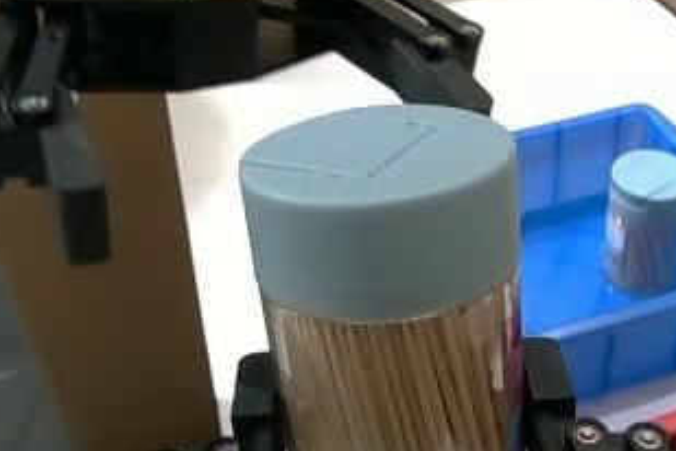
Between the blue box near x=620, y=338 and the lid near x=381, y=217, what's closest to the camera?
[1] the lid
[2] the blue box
[1]

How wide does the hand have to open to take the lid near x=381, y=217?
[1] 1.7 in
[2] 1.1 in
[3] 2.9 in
[1]

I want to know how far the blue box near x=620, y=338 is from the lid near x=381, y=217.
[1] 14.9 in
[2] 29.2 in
[1]

